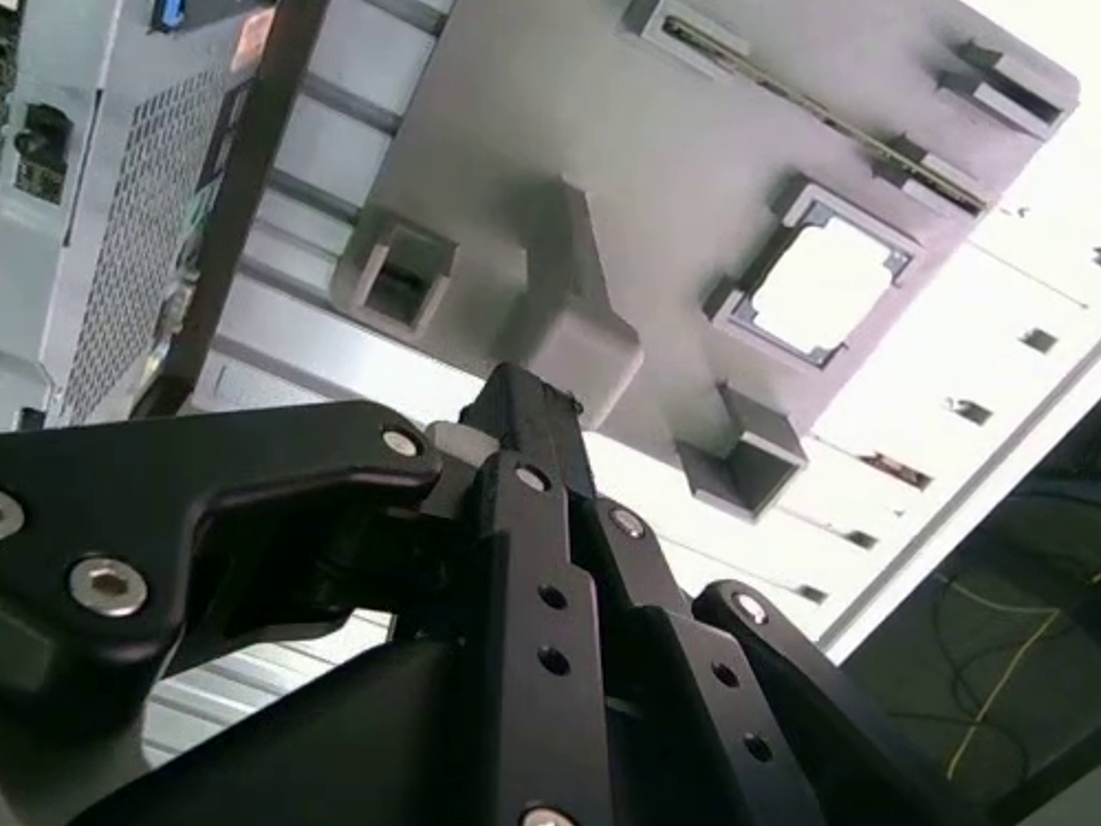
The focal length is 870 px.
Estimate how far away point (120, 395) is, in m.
0.316
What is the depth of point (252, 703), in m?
0.509
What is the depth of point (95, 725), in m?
0.069
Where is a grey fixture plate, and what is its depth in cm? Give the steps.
Position in the image: (538, 91)
Edge pixels: (437, 50), (930, 276)
Size in pixels = sqrt((930 - 437)^2 + (276 - 50)^2) = 542 px
Physical size: about 21.4 cm
Distance from the camera = focal length * physical size / size in pixels = 870 * 21.4 / 542 = 34.4 cm
